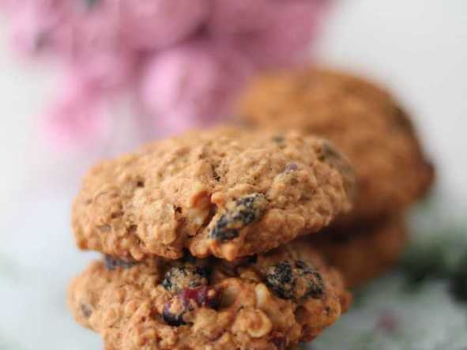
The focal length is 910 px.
Question: From the dark raisin at pixel (294,280), how far is the dried cranberry piece at pixel (189,303)?
Answer: Around 2.4 cm

Question: Looking at the dark raisin at pixel (294,280), how wide is it?
Answer: Around 0.9 cm

Question: Looking at this photo, what's the depth of the dried cranberry piece?
Answer: Around 20.2 cm

Question: How far into the scene is the dark raisin at pixel (294,280), counting from the camera?
Answer: Around 20.7 cm

